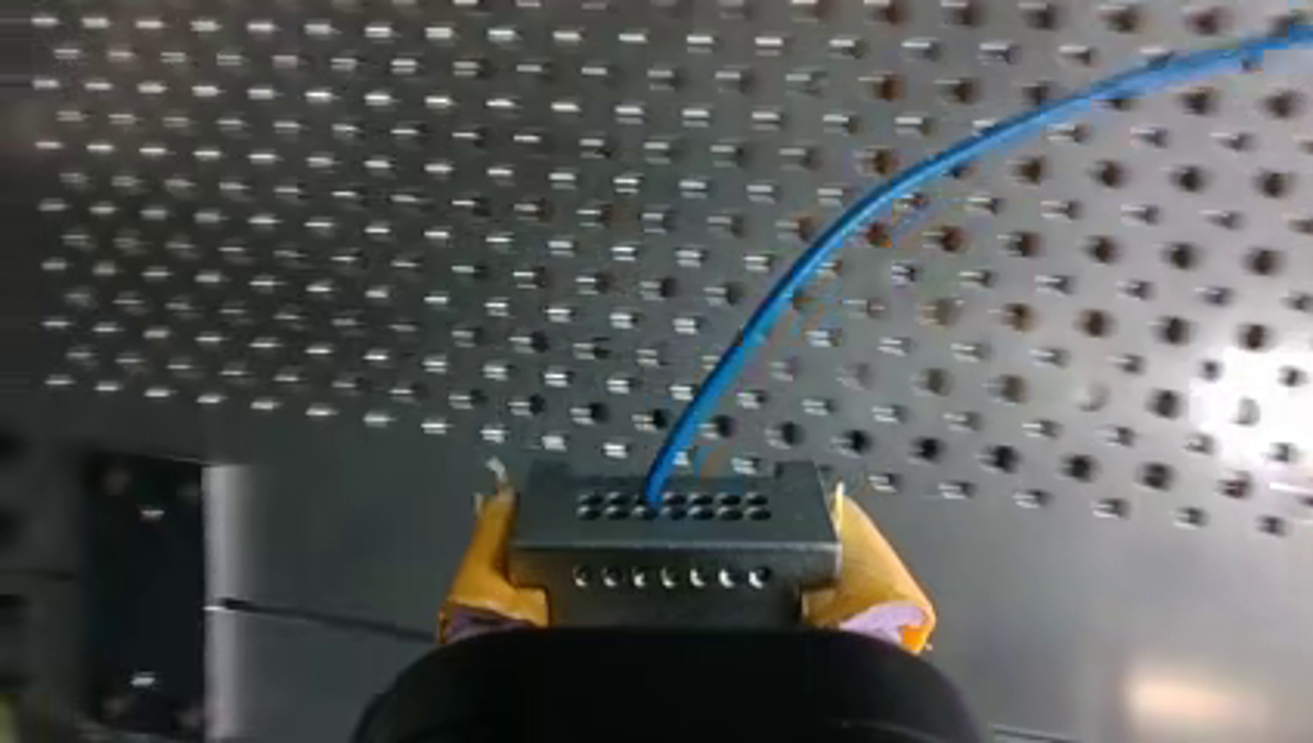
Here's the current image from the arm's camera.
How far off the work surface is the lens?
10.8 inches
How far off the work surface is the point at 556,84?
0.0 inches
